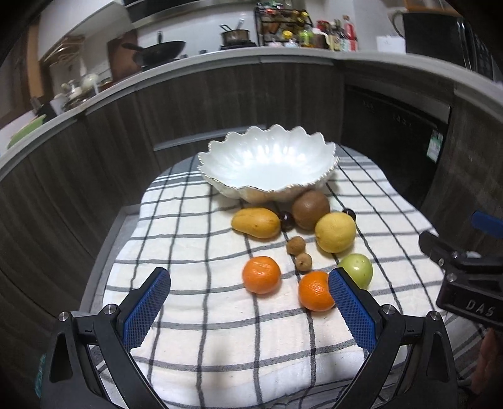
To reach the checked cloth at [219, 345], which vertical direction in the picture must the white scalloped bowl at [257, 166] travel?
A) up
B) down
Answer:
B)
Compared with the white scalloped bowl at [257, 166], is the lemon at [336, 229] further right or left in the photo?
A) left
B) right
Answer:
B)
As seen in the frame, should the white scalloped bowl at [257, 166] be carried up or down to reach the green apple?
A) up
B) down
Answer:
B)
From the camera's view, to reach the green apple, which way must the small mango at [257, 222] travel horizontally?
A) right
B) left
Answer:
A)
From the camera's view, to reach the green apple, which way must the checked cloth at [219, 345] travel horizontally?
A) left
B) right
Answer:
B)
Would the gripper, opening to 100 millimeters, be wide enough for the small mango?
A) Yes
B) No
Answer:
A)
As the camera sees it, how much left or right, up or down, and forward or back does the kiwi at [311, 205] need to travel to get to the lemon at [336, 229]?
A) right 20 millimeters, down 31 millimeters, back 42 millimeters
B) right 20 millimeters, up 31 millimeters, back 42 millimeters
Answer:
A)
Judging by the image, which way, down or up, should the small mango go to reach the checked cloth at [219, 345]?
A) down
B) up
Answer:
A)
